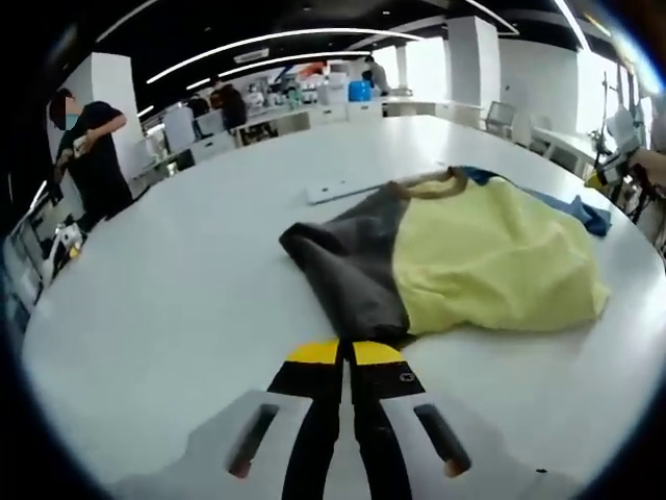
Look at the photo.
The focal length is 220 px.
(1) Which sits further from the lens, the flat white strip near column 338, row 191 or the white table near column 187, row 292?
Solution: That's the flat white strip.
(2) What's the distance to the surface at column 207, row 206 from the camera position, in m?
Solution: That's 0.354 metres.
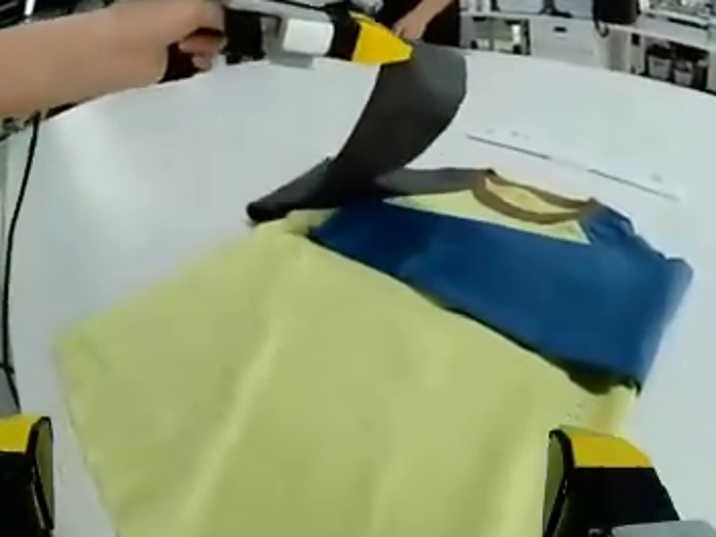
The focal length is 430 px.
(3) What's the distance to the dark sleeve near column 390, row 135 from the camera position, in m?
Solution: That's 0.349 metres.
